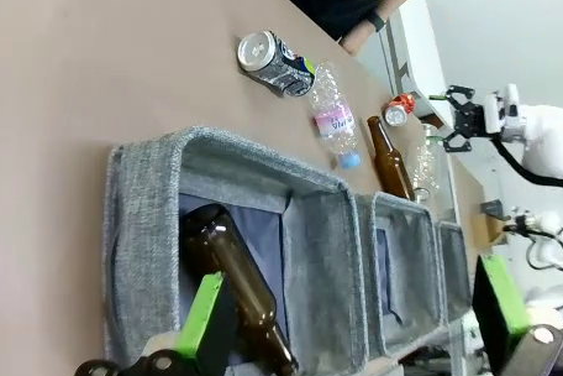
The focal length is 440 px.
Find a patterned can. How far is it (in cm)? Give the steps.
Position in the image: (266, 56)
Edge pixels: (262, 81), (288, 48)
Apparent size = sqrt((288 - 262)^2 + (81 - 48)^2) = 42 px
Actual size ≈ 5.1 cm
Depth = focal length * actual size / apparent size = 440 * 5.1 / 42 = 53.4 cm
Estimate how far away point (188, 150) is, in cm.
34.7
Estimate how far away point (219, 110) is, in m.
0.47
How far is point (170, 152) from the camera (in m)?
0.28
